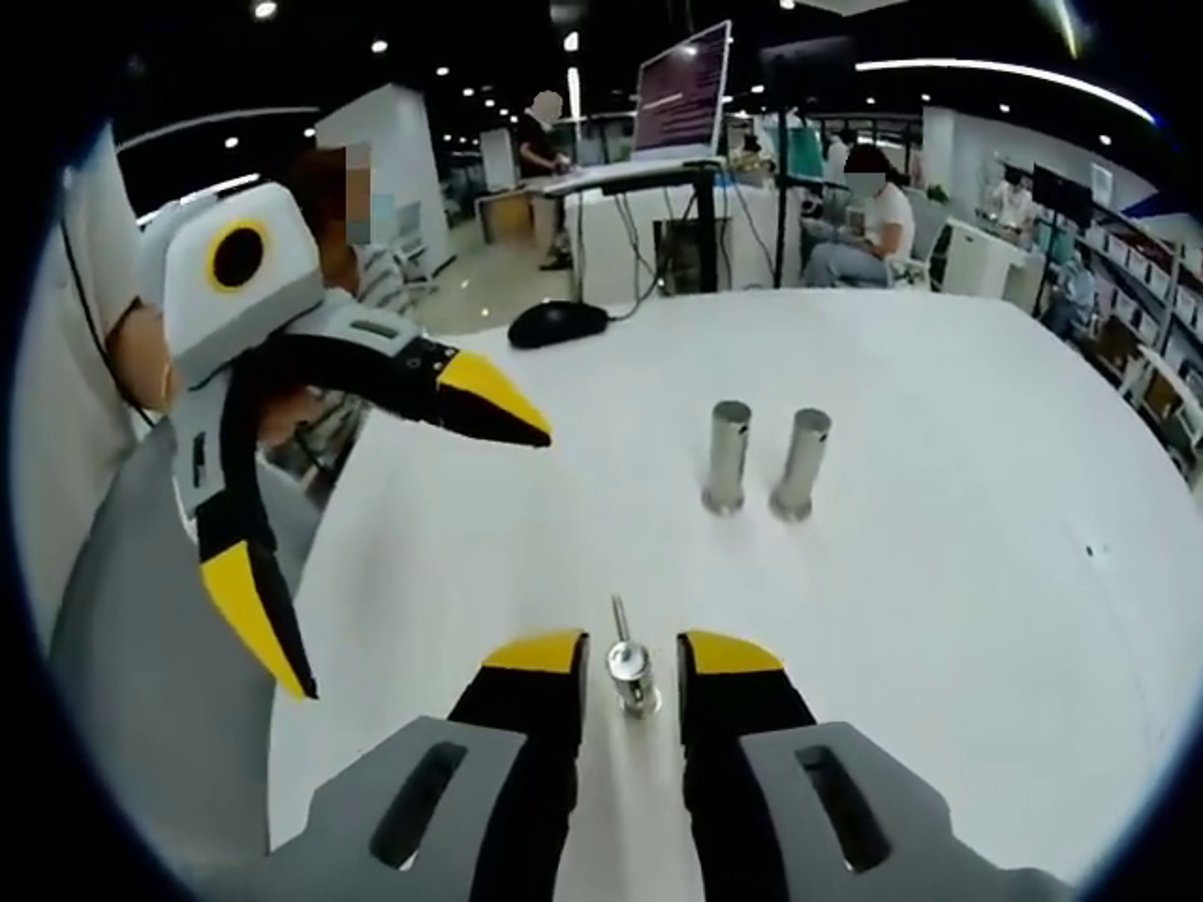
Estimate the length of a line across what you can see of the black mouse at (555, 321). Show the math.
Actual span ~ 10.8 cm
Opposite edges: (508, 332), (606, 311)
Span in pixels = sqrt((606 - 508)**2 + (332 - 311)**2) = 100 px
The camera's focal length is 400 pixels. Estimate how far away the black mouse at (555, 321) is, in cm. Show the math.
Depth = focal length * actual span / span in pixels = 400 * 10.8 / 100 = 43.2 cm
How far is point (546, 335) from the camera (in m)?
0.397
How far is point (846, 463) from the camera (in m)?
0.240
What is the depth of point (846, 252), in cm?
142.5
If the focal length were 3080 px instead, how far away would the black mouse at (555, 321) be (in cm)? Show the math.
Depth = focal length * actual span / span in pixels = 3080 * 10.8 / 100 = 332.6 cm
